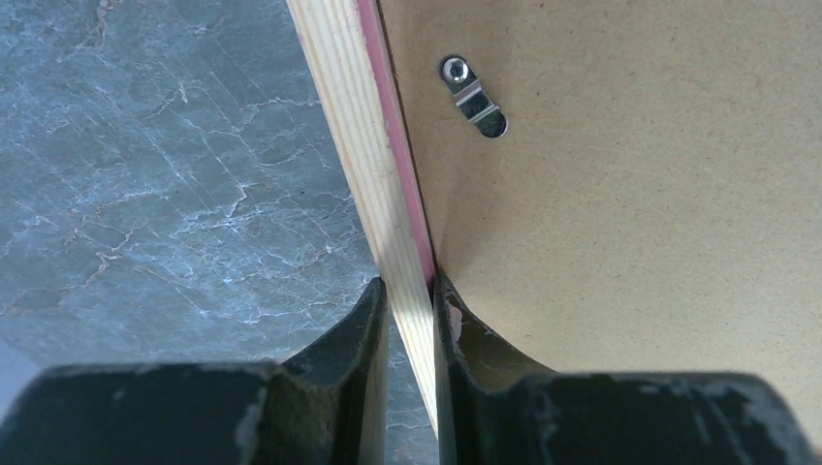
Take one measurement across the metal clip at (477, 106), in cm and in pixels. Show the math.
Real span ≈ 2.6 cm
Edge pixels: (443, 59), (499, 136)
Span in the image = sqrt((499 - 443)^2 + (136 - 59)^2) = 95 px
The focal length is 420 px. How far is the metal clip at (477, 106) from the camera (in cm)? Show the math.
Depth = focal length * real span / span in the image = 420 * 2.6 / 95 = 11.5 cm
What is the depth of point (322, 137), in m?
0.131
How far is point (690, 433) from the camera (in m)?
0.031
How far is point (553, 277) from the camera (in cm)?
15.1
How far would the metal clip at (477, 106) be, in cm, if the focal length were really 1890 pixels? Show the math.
Depth = focal length * real span / span in the image = 1890 * 2.6 / 95 = 51.7 cm
